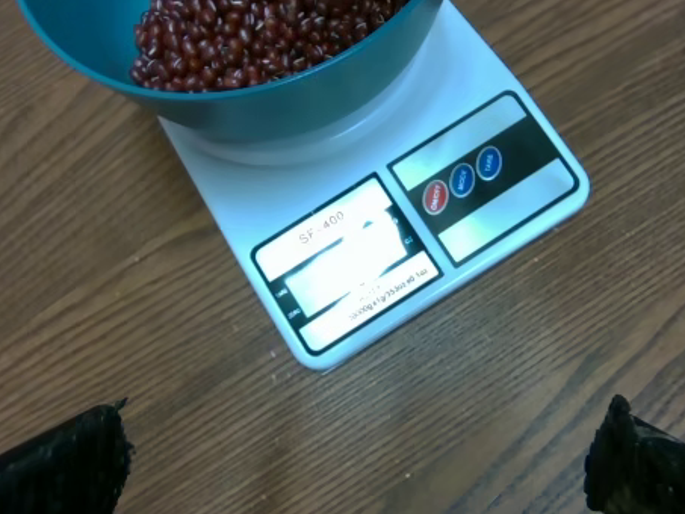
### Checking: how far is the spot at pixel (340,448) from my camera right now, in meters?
0.213 m

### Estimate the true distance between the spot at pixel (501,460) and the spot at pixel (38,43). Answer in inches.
13.4 in

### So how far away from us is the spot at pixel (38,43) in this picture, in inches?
11.8 in

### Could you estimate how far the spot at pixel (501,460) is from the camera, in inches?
7.9 in

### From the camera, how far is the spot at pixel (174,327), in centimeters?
24.0 cm

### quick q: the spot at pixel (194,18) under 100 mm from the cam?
no

